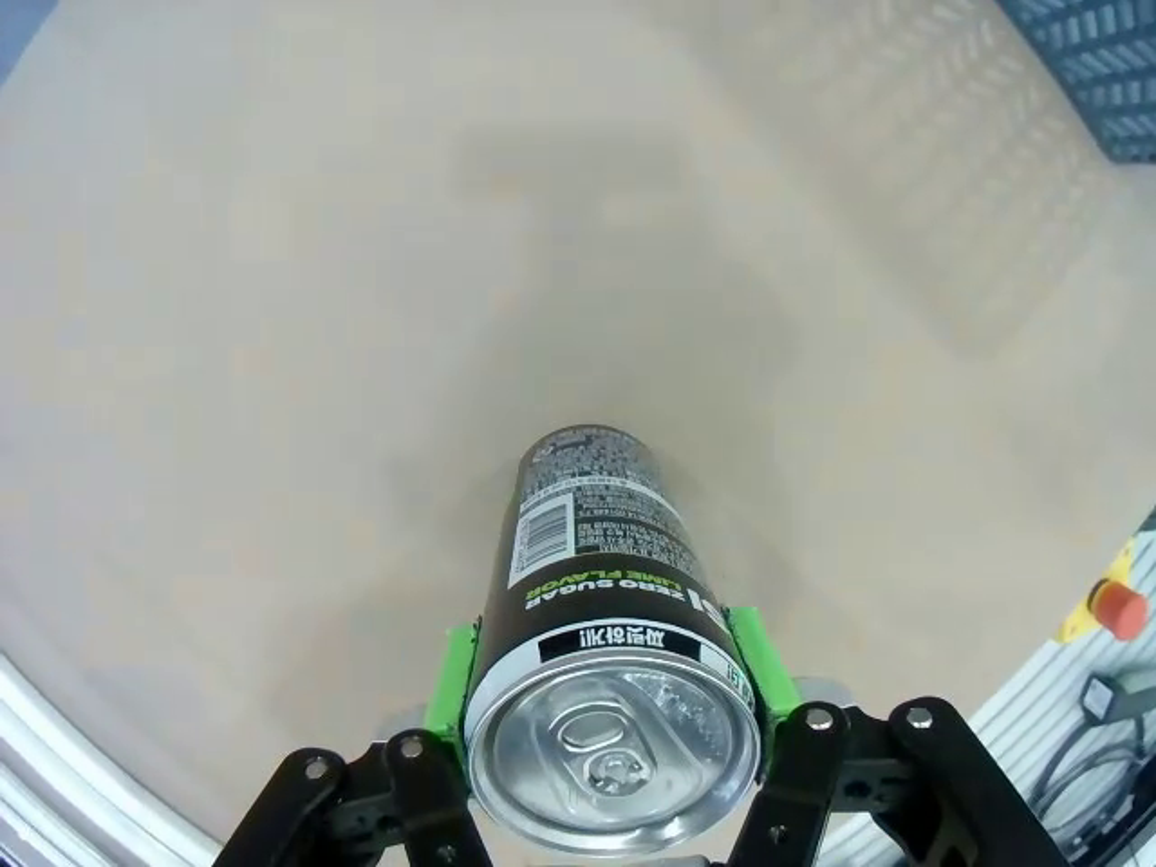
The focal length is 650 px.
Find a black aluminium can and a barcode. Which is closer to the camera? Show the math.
Black aluminium can: pixel (611, 730), depth ≈ 10.7 cm
Barcode: pixel (544, 540), depth ≈ 14.1 cm
Comparison: 10.7 < 14.1
Answer: black aluminium can
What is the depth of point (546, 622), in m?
0.11
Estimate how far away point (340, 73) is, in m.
0.20
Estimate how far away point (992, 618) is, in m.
0.28
